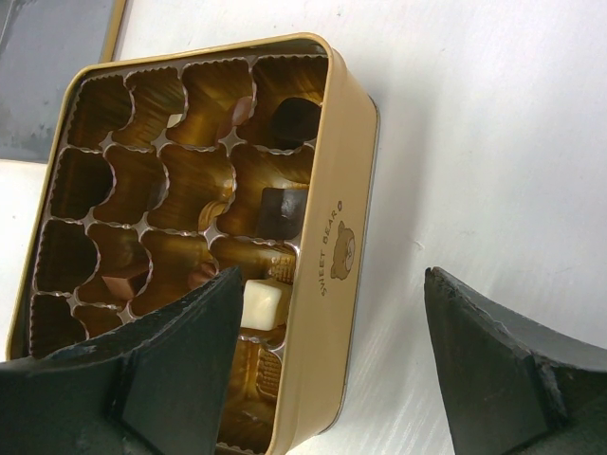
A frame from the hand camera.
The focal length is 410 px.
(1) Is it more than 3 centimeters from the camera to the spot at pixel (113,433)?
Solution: Yes.
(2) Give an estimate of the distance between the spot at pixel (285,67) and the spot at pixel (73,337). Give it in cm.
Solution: 19.4
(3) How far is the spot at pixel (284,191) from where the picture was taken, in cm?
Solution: 20.0
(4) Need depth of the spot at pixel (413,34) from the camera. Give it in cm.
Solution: 21.4
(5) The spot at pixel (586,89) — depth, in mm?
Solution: 168
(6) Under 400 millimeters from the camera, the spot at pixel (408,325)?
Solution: Yes.
